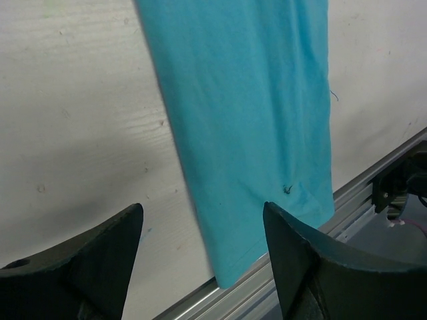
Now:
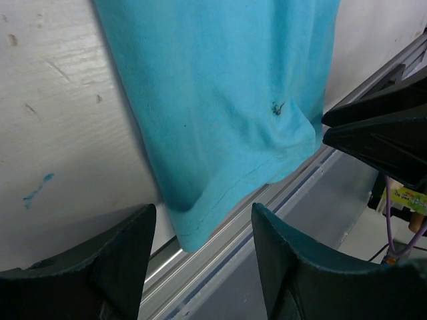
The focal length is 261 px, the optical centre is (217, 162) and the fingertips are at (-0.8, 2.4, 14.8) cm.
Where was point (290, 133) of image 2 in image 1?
[299, 206]
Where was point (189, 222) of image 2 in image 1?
[222, 265]
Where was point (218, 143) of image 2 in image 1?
[244, 213]
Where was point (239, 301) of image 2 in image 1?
out of view
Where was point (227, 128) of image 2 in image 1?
[250, 204]
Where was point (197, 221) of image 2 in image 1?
[229, 266]
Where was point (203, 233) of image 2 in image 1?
[234, 276]
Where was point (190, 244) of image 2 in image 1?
[224, 283]
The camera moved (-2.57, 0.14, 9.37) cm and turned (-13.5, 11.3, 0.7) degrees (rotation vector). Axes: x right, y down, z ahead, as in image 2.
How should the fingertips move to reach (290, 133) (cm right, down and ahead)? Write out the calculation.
Same point in image 1: (299, 206)
Lens distortion: small
Without the rotation = (299, 206) rotated by (13.5, -11.3, -0.7) degrees = (244, 143)
Shift in x = 244 - 290 = -46 px
Pixels from centre = 244 - 217 = 27 px
Depth = (focal length * move right - pixels from centre * move ahead) / shift = (261 * (-2.57) - 27 * 9.37) / (-46) = (-670.77 - 252.99) / (-46) = -923.76 / (-46) = 20.1 cm
Right of the camera = (x - centre x) * depth / focal length = (290 - 217) * 20.1 / 261 = 5.6 cm
Down from the camera = (y - centre y) * depth / focal length = (133 - 162) * 20.1 / 261 = -2.2 cm
Offset = (right, down, depth) - fingertips = (5.6, -2.2, 20.1) - (-0.8, 2.4, 14.8) = (6.4, -4.6, 5.3) cm
Between the fingers? no
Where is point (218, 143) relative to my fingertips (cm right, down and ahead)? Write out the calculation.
Same point in image 1: (244, 213)
Lens distortion: small
Without the rotation = (244, 213) rotated by (13.5, -11.3, -0.7) degrees = (192, 151)
Shift in x = 192 - 218 = -26 px
Pixels from centre = 192 - 217 = -25 px
Depth = (focal length * move right - pixels from centre * move ahead) / shift = (261 * (-2.57) - (-25) * 9.37) / (-26) = (-670.77 - (-234.25)) / (-26) = -436.52 / (-26) = 16.8 cm
Right of the camera = (x - centre x) * depth / focal length = (218 - 217) * 16.8 / 261 = 0.1 cm
Down from the camera = (y - centre y) * depth / focal length = (143 - 162) * 16.8 / 261 = -1.2 cm
Offset = (right, down, depth) - fingertips = (0.1, -1.2, 16.8) - (-0.8, 2.4, 14.8) = (0.9, -3.6, 2.0) cm
Between the fingers? no
